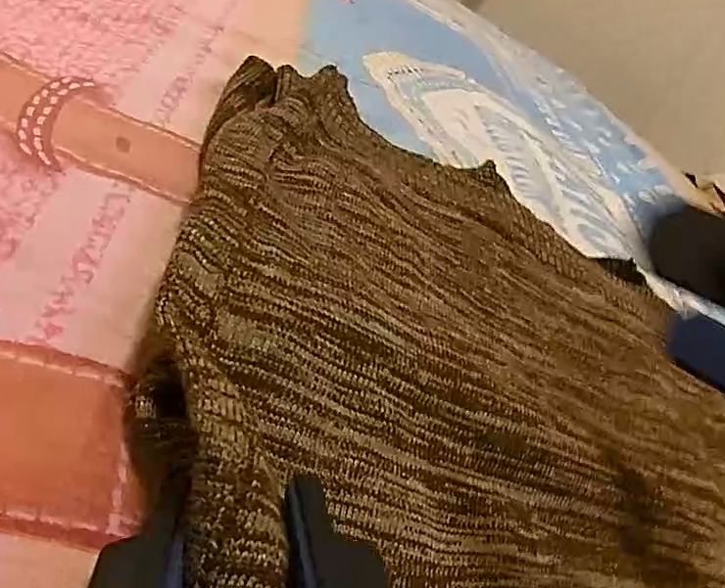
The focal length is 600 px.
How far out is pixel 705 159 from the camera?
7.261 feet

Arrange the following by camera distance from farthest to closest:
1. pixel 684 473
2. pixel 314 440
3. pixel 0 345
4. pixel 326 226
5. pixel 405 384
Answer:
pixel 684 473 → pixel 326 226 → pixel 405 384 → pixel 314 440 → pixel 0 345

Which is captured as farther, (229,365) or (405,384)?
(405,384)

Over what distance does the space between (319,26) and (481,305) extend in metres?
0.281

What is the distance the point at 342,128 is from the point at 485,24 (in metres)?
1.046

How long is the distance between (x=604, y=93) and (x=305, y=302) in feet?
7.802

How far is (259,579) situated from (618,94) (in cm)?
246.2

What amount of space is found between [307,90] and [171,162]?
74mm

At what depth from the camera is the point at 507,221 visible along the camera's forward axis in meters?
0.274

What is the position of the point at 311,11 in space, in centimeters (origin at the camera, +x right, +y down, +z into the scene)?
(-3.1, -21.7, 42.5)

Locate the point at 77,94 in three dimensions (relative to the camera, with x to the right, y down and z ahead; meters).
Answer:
(-0.094, -0.070, 0.181)

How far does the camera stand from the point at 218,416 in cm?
10.9

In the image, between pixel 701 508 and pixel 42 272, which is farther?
pixel 701 508

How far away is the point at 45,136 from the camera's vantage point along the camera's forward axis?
157 mm

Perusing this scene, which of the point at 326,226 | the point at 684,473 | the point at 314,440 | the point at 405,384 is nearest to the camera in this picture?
the point at 314,440

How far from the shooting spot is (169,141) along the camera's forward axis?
19.2 cm

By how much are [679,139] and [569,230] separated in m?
2.290

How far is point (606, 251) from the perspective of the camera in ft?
1.311

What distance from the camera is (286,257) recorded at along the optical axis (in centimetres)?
15.4

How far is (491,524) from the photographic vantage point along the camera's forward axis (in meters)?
0.143

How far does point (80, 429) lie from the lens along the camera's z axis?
0.105 m

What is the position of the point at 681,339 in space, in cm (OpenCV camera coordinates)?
(9.7, 1.1, 16.3)
